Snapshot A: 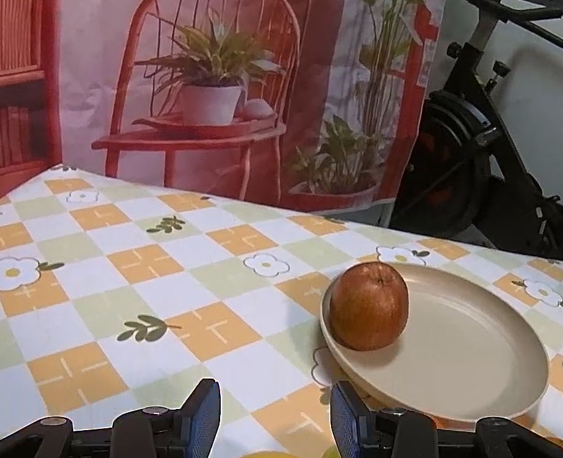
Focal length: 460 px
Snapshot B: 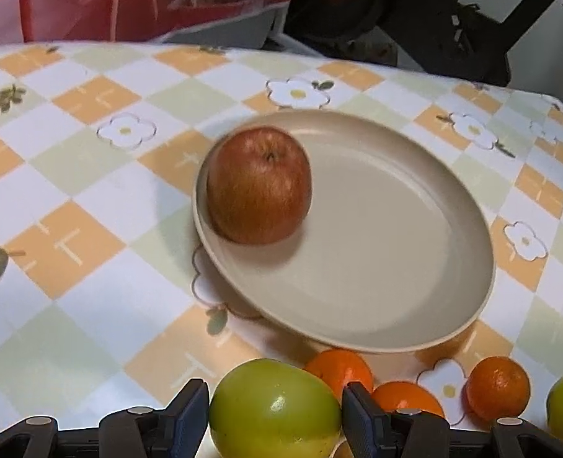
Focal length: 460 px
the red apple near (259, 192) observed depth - 9.5 inches.
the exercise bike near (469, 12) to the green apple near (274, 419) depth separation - 32.2 inches.
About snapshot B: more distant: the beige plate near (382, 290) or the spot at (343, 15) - The spot at (343, 15).
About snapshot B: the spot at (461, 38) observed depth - 41.6 inches.
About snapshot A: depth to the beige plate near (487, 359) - 13.7 inches.
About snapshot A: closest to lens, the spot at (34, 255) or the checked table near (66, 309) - The checked table near (66, 309).
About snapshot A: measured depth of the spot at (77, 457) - 3.3 inches.
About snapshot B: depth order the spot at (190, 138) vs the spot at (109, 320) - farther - The spot at (190, 138).
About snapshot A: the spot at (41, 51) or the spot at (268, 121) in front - The spot at (41, 51).
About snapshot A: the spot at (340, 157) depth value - 48.8 inches.
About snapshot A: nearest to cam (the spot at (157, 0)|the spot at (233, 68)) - The spot at (157, 0).
